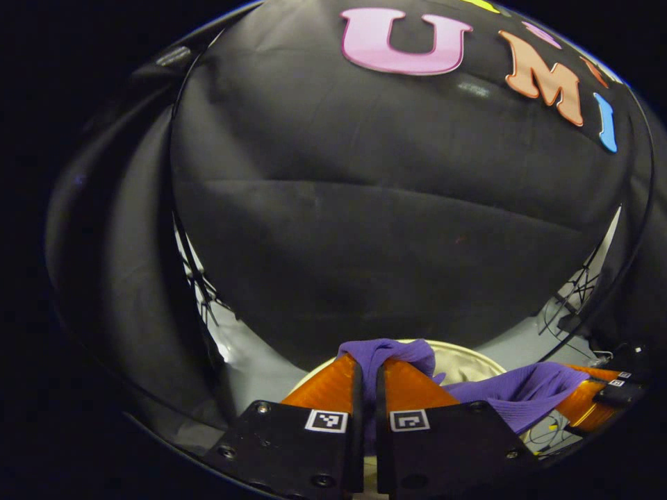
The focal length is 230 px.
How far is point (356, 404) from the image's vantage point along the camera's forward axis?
0.077 meters

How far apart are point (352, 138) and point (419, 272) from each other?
0.381 m

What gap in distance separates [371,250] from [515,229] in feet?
1.210

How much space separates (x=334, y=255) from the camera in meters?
0.494

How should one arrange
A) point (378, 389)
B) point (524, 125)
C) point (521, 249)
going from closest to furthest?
point (378, 389)
point (524, 125)
point (521, 249)

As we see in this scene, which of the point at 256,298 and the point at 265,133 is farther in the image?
the point at 256,298

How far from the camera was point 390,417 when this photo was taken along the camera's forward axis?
0.060 metres

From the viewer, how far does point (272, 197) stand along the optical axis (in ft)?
1.402

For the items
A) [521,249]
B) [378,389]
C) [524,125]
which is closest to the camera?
[378,389]

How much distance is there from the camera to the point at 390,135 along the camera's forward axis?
0.353m

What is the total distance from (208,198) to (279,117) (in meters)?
0.241

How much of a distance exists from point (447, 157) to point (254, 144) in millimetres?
379

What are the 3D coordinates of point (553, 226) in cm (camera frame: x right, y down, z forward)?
(57.4, -7.9, 36.8)

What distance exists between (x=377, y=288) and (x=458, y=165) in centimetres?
38.2

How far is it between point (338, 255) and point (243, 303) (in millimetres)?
332

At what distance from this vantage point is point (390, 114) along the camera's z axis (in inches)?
12.97

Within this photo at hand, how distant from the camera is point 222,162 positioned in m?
0.381

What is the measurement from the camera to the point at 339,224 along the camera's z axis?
45.6cm

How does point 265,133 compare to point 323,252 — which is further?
point 323,252

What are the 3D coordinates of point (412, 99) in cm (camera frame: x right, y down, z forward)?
(13.0, -32.4, 30.6)

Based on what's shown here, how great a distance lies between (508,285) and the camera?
1.672 ft

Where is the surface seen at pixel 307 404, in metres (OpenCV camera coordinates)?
(-0.016, 0.078, 0.077)
